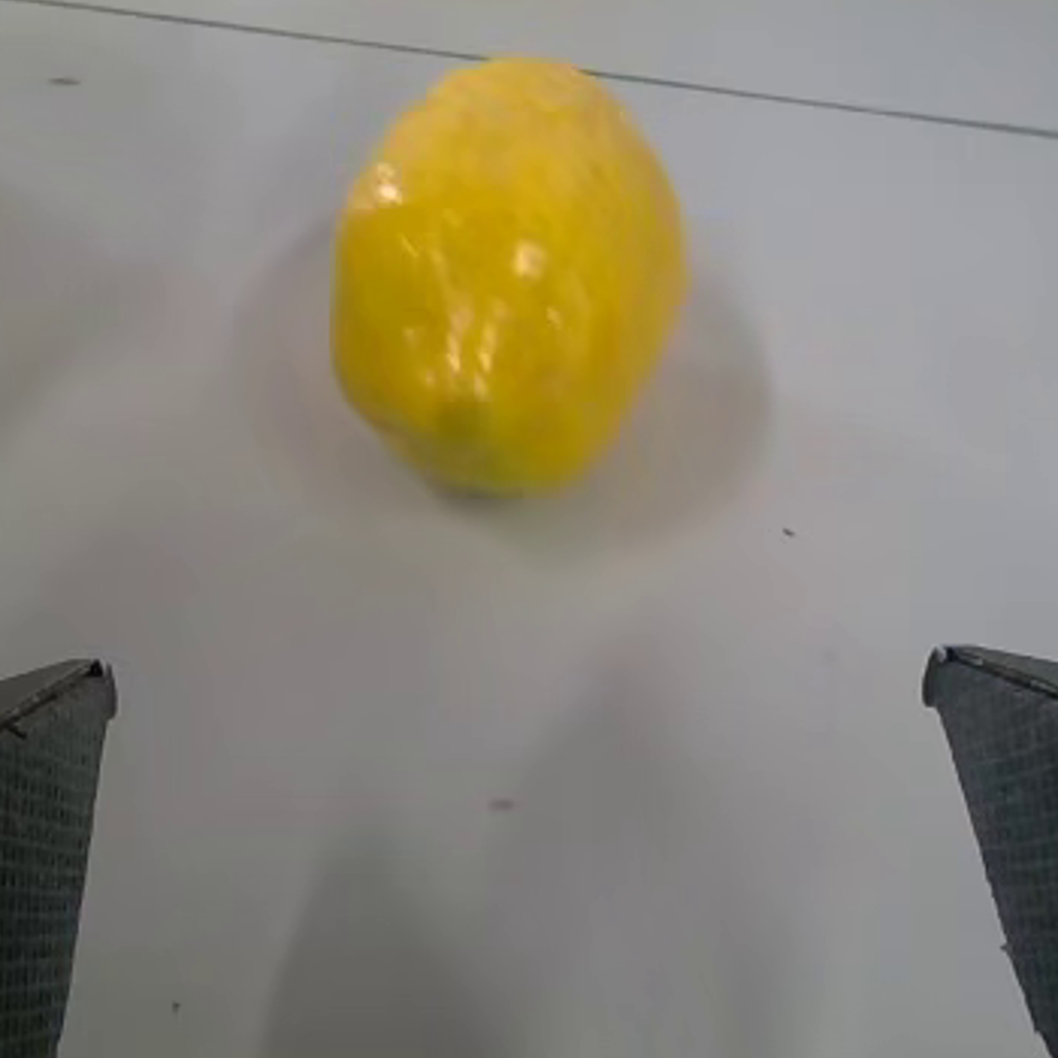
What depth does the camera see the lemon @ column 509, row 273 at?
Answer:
5.8 in
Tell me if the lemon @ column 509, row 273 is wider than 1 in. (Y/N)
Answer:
Y
